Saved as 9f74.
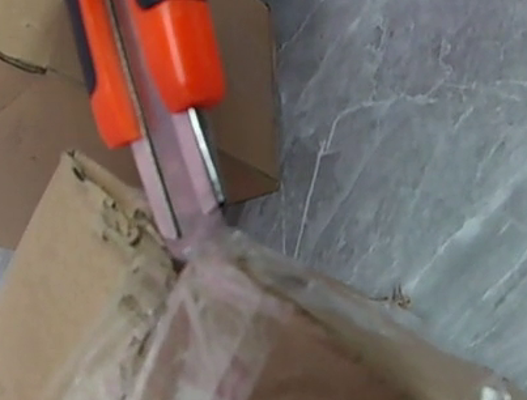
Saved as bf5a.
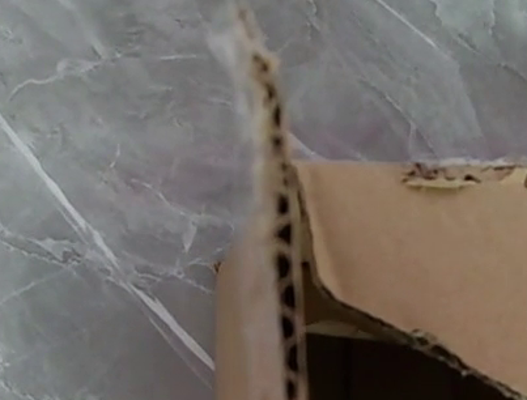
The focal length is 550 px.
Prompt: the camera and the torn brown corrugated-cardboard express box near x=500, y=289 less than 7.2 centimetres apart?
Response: nope

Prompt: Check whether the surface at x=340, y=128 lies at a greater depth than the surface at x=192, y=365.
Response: yep

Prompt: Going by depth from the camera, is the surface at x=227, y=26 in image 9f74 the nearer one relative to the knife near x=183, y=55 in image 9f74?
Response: nope

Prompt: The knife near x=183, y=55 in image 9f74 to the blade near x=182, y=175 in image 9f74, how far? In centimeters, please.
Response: It comes to 2.3 centimetres.

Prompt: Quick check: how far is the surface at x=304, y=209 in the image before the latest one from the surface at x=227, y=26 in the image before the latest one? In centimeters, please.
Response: That's roughly 11.2 centimetres.

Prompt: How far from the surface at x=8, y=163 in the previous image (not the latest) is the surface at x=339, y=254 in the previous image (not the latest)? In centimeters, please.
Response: Around 17.3 centimetres, point to point.

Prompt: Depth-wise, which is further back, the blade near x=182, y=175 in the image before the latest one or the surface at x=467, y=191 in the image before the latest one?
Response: The surface at x=467, y=191 in the image before the latest one sits farther back.

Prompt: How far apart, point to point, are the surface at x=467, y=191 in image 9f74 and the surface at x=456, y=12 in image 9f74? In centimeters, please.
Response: Roughly 11.0 centimetres.

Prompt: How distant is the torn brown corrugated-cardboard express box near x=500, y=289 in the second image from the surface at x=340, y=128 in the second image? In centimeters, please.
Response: Close to 21.5 centimetres.

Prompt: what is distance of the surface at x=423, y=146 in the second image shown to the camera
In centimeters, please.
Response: Maybe 32.3 centimetres.

